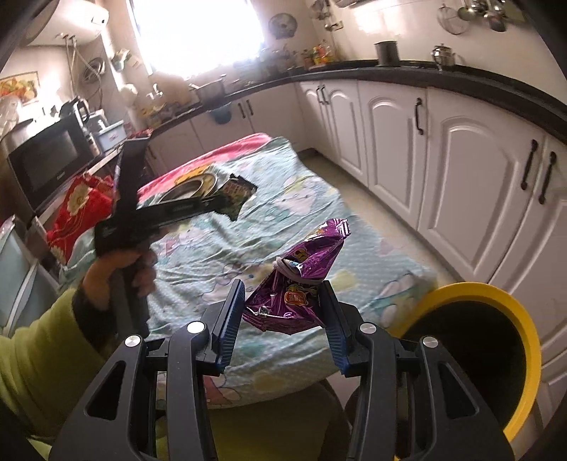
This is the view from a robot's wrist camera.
> how far between the point at x=181, y=189 and the point at x=106, y=253
(Unit: inches) Return JSON.
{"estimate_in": 16.4}
> Estimate how far from the lens the point at x=165, y=112 is. (Unit: inches) Return JSON.
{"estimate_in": 61.5}
> Estimate the camera's range to the point at x=194, y=83. (Unit: inches) Return JSON.
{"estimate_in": 62.8}
> Next, the distance between the point at x=165, y=112 and the point at x=449, y=122. (Unit: inches) Return JSON.
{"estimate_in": 81.7}
> Distance of the point at x=106, y=253 from the lens (inches)? Return JSON.
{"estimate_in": 6.5}
